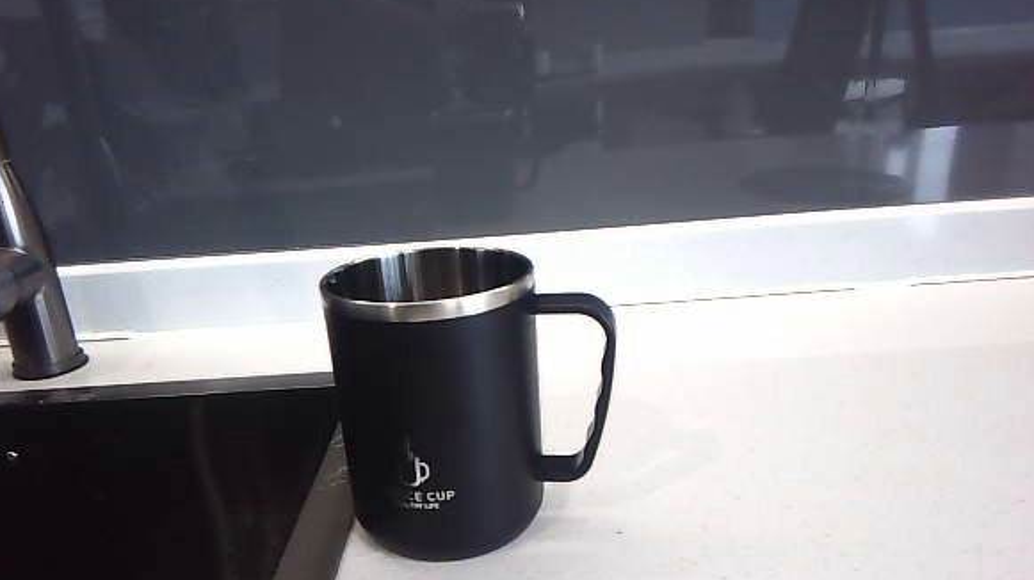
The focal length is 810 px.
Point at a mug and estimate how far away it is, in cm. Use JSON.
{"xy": [431, 406], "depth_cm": 29.4}
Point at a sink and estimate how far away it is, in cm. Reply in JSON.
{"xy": [80, 529], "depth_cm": 52.6}
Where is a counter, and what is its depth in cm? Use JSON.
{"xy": [791, 548], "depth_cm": 31.7}
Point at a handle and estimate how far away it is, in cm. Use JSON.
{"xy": [607, 379], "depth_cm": 31.6}
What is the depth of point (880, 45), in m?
0.565
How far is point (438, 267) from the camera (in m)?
0.339
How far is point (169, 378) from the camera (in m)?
0.534
